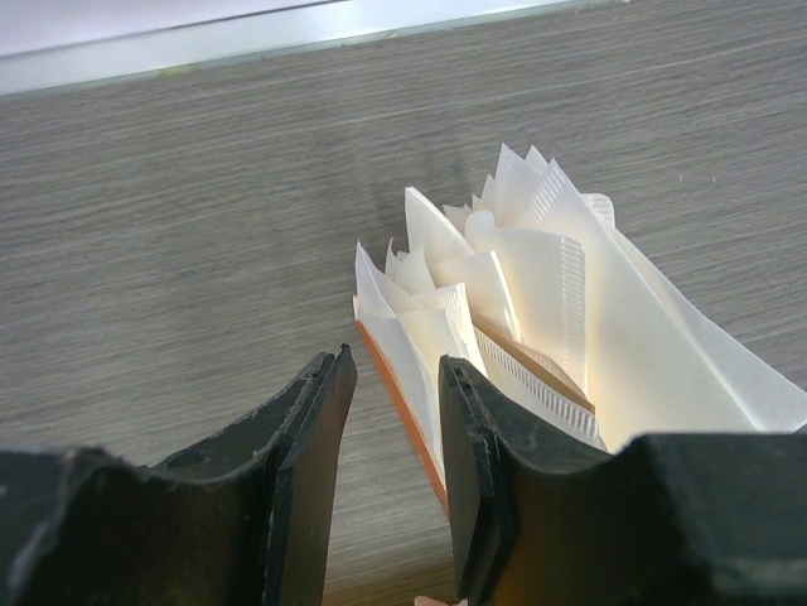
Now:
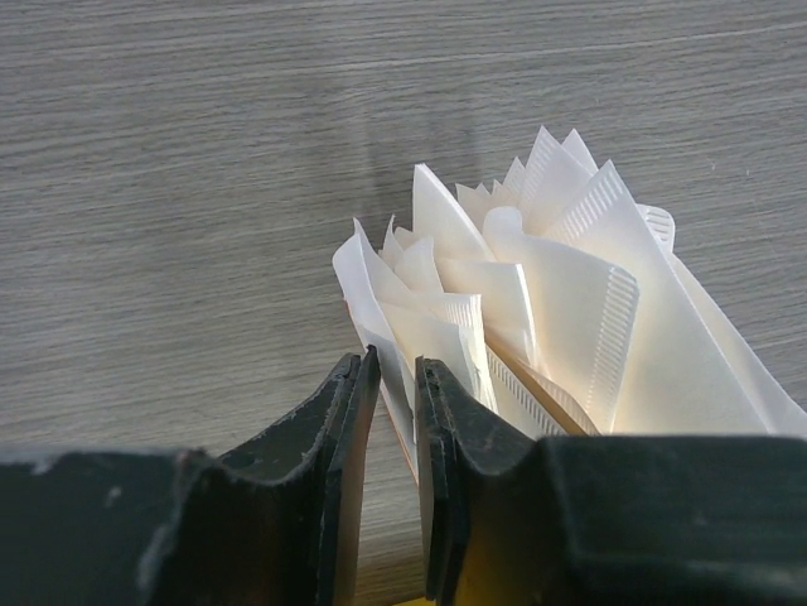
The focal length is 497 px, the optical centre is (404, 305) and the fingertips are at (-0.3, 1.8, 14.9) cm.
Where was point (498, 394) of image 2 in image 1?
[490, 369]
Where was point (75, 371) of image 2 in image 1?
[123, 401]
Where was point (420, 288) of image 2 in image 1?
[417, 291]
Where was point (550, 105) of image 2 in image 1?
[524, 137]
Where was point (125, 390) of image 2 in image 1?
[166, 416]
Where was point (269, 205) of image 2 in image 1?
[285, 243]
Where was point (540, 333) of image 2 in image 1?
[517, 309]
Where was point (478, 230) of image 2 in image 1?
[461, 233]
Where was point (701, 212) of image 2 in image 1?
[676, 219]
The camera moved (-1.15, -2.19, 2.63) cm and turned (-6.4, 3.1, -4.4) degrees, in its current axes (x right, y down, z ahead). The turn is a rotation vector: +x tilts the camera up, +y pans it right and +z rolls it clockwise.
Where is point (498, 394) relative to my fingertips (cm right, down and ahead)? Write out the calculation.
In image 1: (490, 369)
Lens distortion: small
Corrected for the turn = (490, 369) rotated by (6.4, -3.1, 4.4) degrees = (459, 318)
Parallax in y = 318 - 394 = -76 px
Pixels from centre = 318 - 305 = 13 px
Depth = (focal length · move down - pixels from centre · move ahead) / parallax = (497 · (-2.19) - 13 · 2.63) / (-76) = (-1088.43 - 34.19) / (-76) = -1122.62 / (-76) = 14.8 cm
Right of the camera = (x - centre x) · depth / focal length = (498 - 404) · 14.8 / 497 = 2.8 cm
Down from the camera = (y - centre y) · depth / focal length = (394 - 305) · 14.8 / 497 = 2.7 cm
Offset = (right, down, depth) - fingertips = (2.8, 2.7, 14.8) - (-0.3, 1.8, 14.9) = (3.1, 0.9, -0.1) cm
Between the fingers? maybe
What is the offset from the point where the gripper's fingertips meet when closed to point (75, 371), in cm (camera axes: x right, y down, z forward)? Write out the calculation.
In image 1: (123, 401)
Lens distortion: small
Corrected for the turn = (123, 401) rotated by (6.4, -3.1, 4.4) degrees = (86, 323)
Parallax in y = 323 - 371 = -48 px
Pixels from centre = 323 - 305 = 18 px
Depth = (focal length · move down - pixels from centre · move ahead) / parallax = (497 · (-2.19) - 18 · 2.63) / (-48) = (-1088.43 - 47.34) / (-48) = -1135.77 / (-48) = 23.7 cm
Right of the camera ≈ -15.9 cm
Down from the camera ≈ 3.2 cm
Offset = (right, down, depth) - fingertips = (-15.9, 3.2, 23.7) - (-0.3, 1.8, 14.9) = (-15.6, 1.4, 8.8) cm
Between the fingers? no
